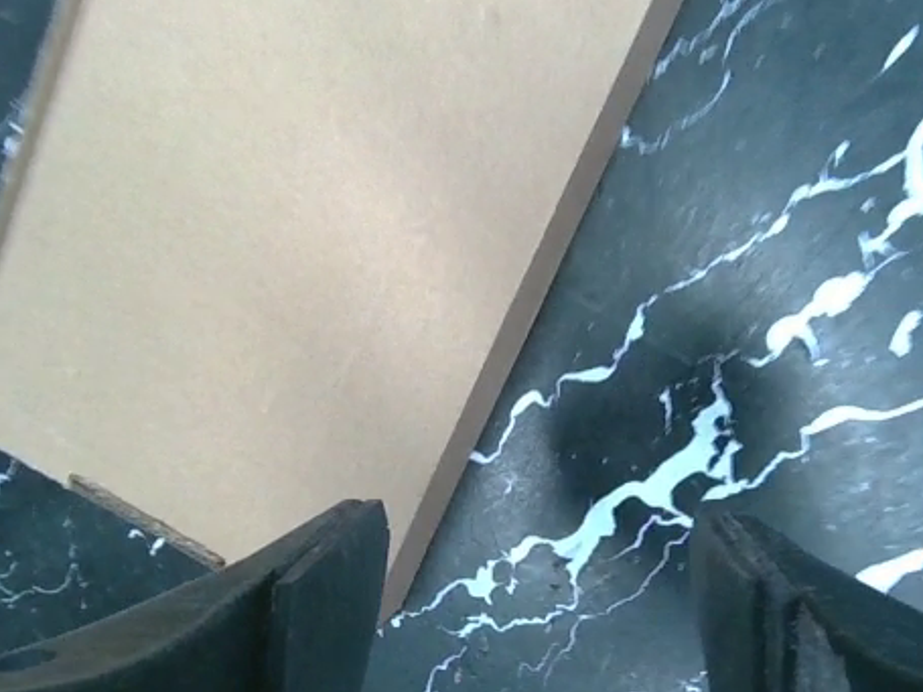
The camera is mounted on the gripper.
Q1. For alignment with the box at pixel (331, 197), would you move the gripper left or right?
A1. The box at pixel (331, 197)? left.

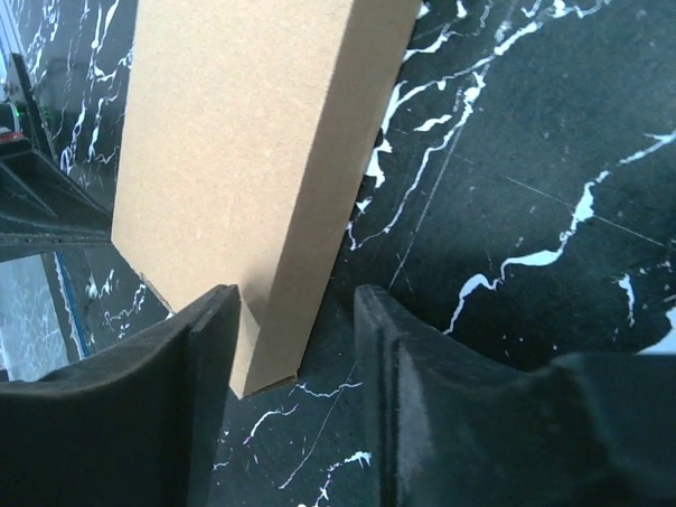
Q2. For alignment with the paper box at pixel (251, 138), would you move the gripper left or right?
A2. The paper box at pixel (251, 138)? left.

